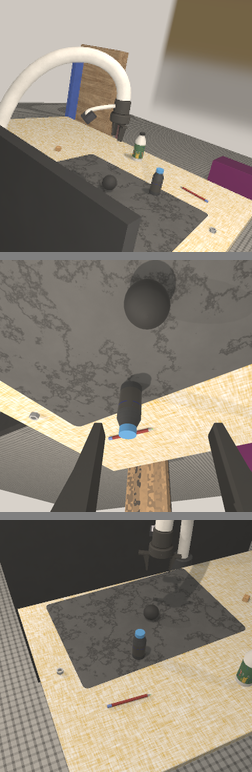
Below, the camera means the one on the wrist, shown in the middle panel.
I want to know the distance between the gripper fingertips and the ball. 15.0 cm.
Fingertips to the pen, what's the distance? 40.6 cm.
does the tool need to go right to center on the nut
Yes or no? No.
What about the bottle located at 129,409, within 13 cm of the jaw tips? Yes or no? No.
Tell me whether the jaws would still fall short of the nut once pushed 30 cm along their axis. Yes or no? No.
